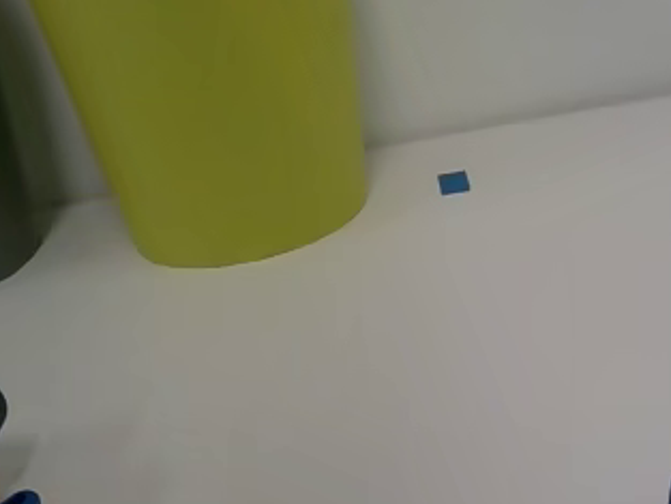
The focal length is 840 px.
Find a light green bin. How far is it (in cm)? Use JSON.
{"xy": [200, 20], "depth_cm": 42.7}
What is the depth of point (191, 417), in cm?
35.8
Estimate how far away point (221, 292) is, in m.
0.465
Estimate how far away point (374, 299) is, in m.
0.425
